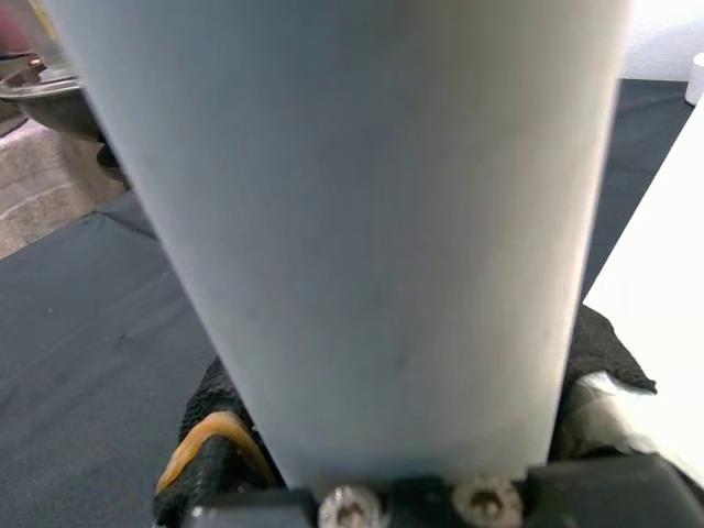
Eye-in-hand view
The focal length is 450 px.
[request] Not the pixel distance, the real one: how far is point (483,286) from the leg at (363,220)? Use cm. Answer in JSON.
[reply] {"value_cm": 1.7}
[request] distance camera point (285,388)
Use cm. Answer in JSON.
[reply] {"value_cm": 6.0}
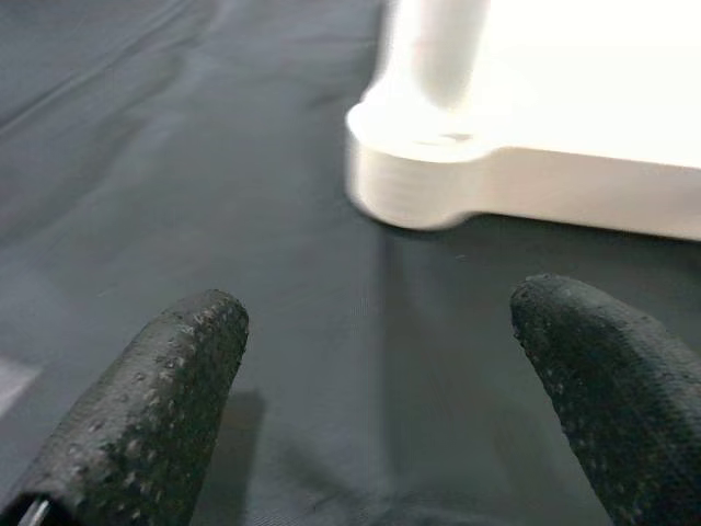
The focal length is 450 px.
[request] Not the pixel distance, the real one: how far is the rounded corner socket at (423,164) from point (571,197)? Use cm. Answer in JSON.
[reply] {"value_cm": 7.1}
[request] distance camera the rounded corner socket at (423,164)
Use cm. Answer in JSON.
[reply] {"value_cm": 17.8}
